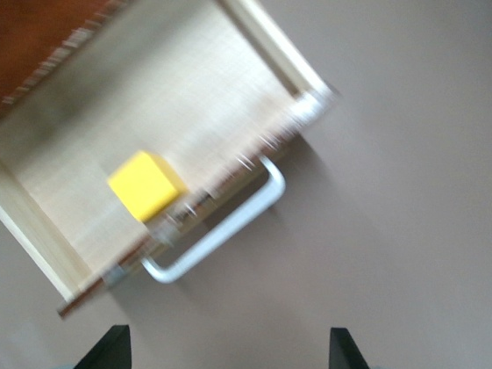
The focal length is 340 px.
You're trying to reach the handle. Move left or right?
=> right
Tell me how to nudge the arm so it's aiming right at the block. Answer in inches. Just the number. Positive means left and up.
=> 3.5, 2.6
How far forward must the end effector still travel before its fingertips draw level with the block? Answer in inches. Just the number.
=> 6.3
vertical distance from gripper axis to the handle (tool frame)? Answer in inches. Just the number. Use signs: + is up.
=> 2.4
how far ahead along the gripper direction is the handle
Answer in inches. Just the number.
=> 6.8
